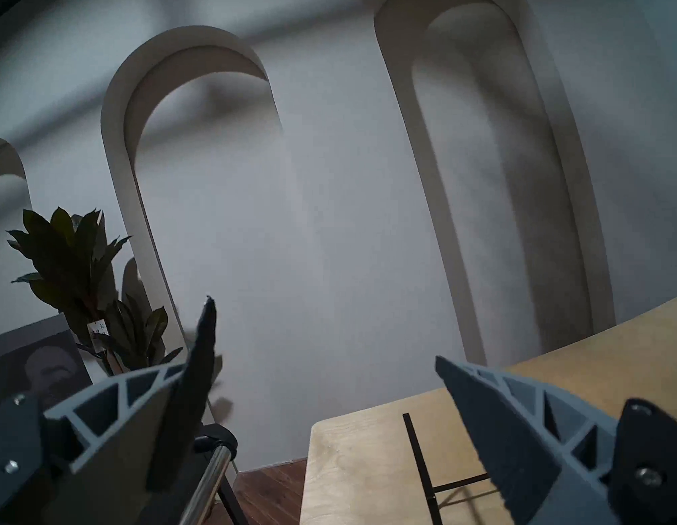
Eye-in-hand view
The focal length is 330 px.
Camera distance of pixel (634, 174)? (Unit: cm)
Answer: 136.5 cm
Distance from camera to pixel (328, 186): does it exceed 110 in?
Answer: No
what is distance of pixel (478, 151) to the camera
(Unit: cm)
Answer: 155.6 cm
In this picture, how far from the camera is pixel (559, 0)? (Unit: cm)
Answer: 130.9 cm
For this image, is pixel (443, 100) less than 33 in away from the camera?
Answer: No
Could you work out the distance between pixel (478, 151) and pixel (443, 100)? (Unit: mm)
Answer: 302 mm
